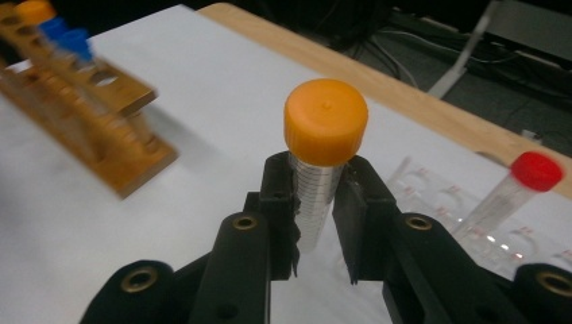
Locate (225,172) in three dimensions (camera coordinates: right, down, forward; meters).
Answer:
(-0.060, 0.011, 0.296)

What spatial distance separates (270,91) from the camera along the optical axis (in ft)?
1.255

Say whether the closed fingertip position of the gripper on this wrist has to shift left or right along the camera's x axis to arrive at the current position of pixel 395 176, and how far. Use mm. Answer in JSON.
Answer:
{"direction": "right", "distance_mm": 71}

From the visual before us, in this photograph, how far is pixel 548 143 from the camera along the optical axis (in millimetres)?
1241

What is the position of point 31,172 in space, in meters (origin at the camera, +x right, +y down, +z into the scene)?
(-0.246, 0.010, 0.282)

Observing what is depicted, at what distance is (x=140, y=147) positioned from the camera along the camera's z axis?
28.9 cm

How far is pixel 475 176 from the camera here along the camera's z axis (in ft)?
1.017

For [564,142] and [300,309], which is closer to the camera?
[300,309]

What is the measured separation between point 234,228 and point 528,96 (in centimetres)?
188.2

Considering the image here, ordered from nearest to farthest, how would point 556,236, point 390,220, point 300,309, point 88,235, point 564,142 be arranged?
point 390,220 → point 300,309 → point 88,235 → point 556,236 → point 564,142

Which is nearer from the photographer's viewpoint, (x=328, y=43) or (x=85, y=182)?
(x=85, y=182)

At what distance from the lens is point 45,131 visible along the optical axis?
31.2 cm

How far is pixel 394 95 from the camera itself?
1.392ft

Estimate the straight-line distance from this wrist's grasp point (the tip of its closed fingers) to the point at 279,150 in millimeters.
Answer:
207

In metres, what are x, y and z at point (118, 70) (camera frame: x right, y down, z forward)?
(-0.144, -0.078, 0.250)

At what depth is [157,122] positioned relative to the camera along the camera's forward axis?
0.335 m

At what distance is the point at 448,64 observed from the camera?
5.324 feet

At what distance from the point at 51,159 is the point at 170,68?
7.30 inches

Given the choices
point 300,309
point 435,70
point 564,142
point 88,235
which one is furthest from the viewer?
point 435,70

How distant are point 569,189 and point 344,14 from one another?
1350 millimetres

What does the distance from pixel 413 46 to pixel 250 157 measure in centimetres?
175.7

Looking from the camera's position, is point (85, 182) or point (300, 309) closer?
point (300, 309)

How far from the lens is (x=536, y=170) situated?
150 mm

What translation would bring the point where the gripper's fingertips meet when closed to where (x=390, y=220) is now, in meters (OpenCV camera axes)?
(0.017, 0.008, -0.039)

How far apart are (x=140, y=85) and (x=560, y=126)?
174.3 centimetres

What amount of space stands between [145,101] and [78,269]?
0.141 m

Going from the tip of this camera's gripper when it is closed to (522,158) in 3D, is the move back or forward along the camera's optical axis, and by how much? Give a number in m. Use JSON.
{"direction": "forward", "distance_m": 0.044}
